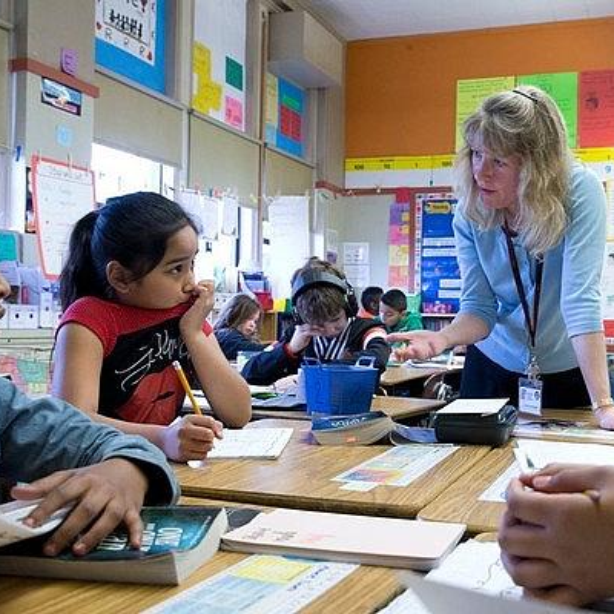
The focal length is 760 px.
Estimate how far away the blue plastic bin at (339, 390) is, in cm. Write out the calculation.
Edge pixels: (302, 387), (377, 387)
Real size ≈ 16.4 cm
Size in pixels = 377 - 302 = 75 px
Depth = focal length * real size / size in pixels = 760 * 16.4 / 75 = 166.2 cm
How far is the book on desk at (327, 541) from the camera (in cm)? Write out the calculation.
Edge pixels: (231, 529), (454, 547)
Real size ≈ 22.5 cm
Size in pixels = sqrt((454 - 231)^2 + (547 - 529)^2) = 224 px
Depth = focal length * real size / size in pixels = 760 * 22.5 / 224 = 76.3 cm
